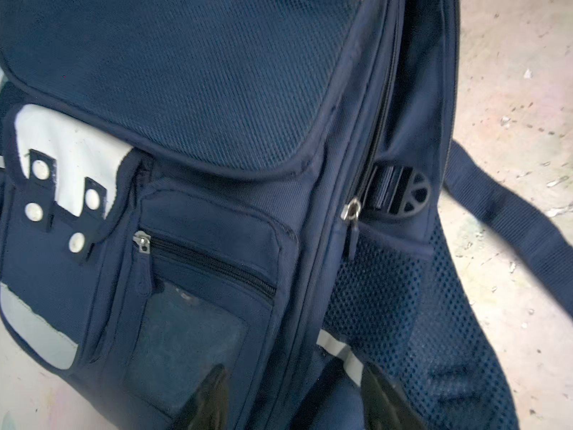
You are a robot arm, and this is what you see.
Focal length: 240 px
<question>Hey, how would you shift the grey reflective strip @ (54,347) so it ends up where the silver zipper slider @ (142,239) is? Use the camera's left/right, up/down and forward/back. Use centimeters. Positive means right and down and forward.</question>
<answer>[9.7, -8.0, -4.1]</answer>
<question>If the gripper moves 8cm forward, will its fingertips overshoot the bag @ (219,154)?</question>
<answer>Yes</answer>
<question>Should the gripper go up or down in the frame to retreat from the bag @ (219,154)?</question>
<answer>down</answer>
<question>The bag @ (219,154) is the destination. Which way should the grey reflective strip @ (54,347) be pushed: left or right?</question>
<answer>right</answer>
